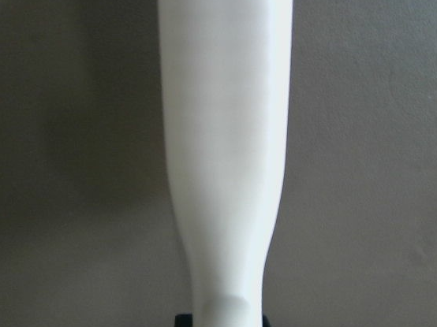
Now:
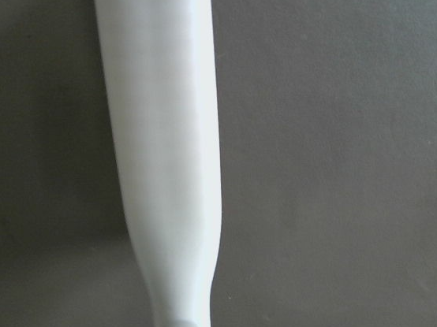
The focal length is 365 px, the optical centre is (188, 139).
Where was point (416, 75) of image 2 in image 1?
[418, 23]
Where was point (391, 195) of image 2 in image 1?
[389, 156]
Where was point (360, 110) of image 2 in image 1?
[357, 63]
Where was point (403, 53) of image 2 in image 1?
[405, 0]
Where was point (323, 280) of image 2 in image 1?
[316, 247]
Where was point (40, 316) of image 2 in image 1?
[18, 287]
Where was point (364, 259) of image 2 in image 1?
[359, 225]
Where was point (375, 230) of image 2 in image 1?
[371, 193]
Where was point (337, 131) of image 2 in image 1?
[332, 85]
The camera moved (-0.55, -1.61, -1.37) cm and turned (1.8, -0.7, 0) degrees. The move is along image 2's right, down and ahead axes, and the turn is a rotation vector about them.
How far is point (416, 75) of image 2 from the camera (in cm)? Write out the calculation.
Match in image 1: (418, 23)
Lens distortion: small
Without the rotation = (418, 23) rotated by (-1.8, 0.7, 0) degrees = (422, 35)
Shift in y = 35 - 75 = -40 px
Pixels from centre = 35 - 139 = -104 px
Depth = (focal length × move down - pixels from centre × move ahead) / shift = (365 × (-1.61) - (-104) × (-1.37)) / (-40) = (-587.65 - 142.48) / (-40) = -730.13 / (-40) = 18.3 cm
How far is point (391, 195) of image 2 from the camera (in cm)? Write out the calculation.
Match in image 1: (389, 156)
Lens distortion: small
Without the rotation = (389, 156) rotated by (-1.8, 0.7, 0) degrees = (395, 168)
Shift in y = 168 - 195 = -27 px
Pixels from centre = 168 - 139 = 29 px
Depth = (focal length × move down - pixels from centre × move ahead) / shift = (365 × (-1.61) - 29 × (-1.37)) / (-27) = (-587.65 - (-39.73)) / (-27) = -547.92 / (-27) = 20.3 cm
